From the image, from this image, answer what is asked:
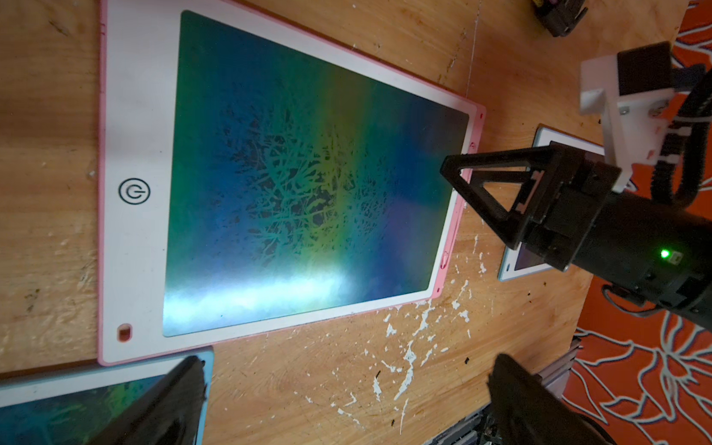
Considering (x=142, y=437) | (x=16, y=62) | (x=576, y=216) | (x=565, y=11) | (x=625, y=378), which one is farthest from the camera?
(x=625, y=378)

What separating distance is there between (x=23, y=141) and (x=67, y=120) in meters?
0.017

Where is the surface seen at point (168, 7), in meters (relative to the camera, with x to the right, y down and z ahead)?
(-0.088, -0.094, 0.127)

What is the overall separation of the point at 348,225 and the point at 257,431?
0.170 metres

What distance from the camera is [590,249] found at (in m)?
0.210

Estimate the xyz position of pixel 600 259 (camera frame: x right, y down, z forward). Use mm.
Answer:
(171, 24, 210)

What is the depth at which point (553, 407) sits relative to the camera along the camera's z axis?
0.074 metres

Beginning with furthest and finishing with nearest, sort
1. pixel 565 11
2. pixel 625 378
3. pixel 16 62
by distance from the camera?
1. pixel 625 378
2. pixel 565 11
3. pixel 16 62

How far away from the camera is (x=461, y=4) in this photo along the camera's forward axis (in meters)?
0.228

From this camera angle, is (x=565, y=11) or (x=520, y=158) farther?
(x=565, y=11)

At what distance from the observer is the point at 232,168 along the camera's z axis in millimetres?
164

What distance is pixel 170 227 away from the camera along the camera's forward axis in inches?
6.10

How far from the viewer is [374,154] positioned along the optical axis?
219 mm

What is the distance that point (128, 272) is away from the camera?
0.150 metres

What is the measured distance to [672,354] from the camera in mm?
611

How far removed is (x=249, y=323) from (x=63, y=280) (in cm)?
10.1

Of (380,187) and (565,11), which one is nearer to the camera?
(380,187)

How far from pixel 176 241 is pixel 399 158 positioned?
0.547 ft

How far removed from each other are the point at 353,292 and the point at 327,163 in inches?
4.23

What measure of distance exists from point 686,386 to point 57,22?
3.233 ft

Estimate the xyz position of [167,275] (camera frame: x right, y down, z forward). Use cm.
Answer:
(-10.7, 2.8, 16.1)

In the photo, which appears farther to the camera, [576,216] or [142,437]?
[576,216]

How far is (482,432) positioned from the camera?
0.501 metres
